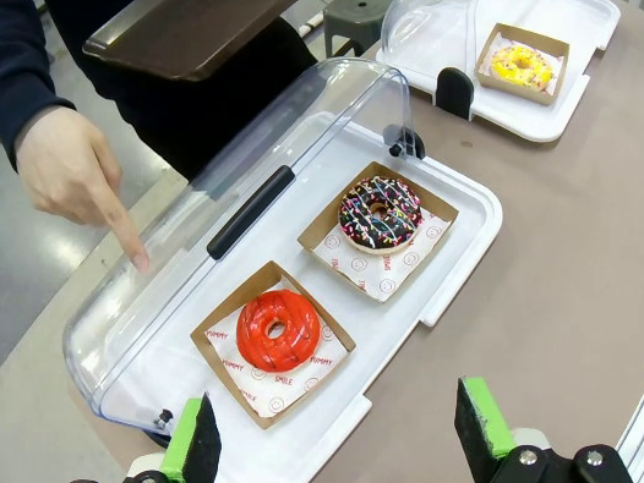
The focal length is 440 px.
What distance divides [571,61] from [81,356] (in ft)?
2.54

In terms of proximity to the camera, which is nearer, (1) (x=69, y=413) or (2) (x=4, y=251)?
(1) (x=69, y=413)

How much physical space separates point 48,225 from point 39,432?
1.03m

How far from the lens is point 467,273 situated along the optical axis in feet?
1.51

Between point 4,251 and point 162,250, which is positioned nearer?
point 162,250

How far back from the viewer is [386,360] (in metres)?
0.44

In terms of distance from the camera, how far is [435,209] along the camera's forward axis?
50.5 centimetres

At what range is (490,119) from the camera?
55.4cm

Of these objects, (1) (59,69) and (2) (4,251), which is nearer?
(2) (4,251)

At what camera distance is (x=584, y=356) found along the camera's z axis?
416mm

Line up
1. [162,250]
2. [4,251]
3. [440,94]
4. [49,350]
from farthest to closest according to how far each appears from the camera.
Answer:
[4,251] > [49,350] > [440,94] > [162,250]

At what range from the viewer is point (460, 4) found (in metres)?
0.49

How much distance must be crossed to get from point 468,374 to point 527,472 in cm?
37.9

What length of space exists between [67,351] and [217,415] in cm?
18.4

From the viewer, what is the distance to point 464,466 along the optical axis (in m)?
0.39

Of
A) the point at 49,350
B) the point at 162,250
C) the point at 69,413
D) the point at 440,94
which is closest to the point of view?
the point at 162,250

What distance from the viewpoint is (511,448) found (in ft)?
0.32

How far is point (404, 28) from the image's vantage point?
598mm

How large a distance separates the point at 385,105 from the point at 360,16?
128.5 cm

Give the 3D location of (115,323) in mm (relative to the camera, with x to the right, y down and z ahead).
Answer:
(-174, 68, 342)

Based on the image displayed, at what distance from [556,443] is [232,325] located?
38.2cm

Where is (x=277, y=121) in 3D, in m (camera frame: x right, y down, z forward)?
(-0.041, -0.112, 0.401)

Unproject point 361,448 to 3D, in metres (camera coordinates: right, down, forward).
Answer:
(0.041, 0.213, 0.421)
